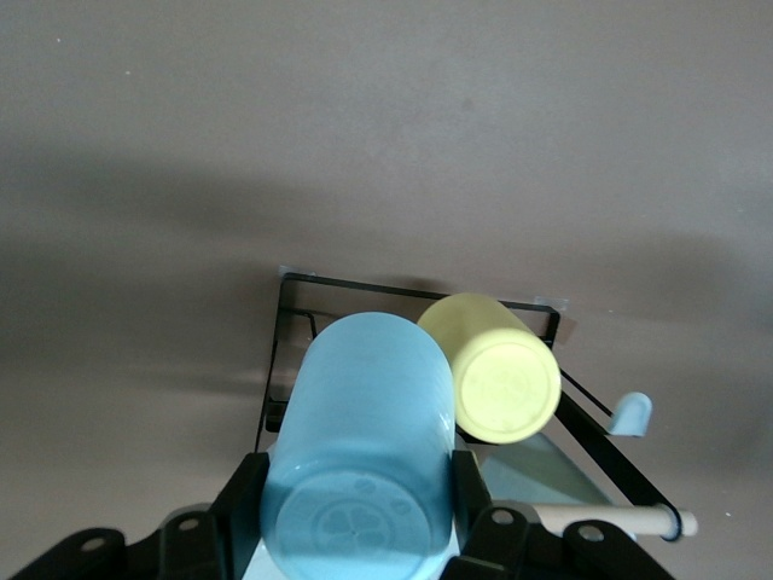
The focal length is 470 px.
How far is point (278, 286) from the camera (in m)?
0.355
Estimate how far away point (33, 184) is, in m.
0.306
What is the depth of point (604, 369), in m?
0.428
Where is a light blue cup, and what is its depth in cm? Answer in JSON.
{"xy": [355, 506], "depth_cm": 12.2}
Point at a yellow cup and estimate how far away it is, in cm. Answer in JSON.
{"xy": [505, 371], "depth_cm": 22.1}
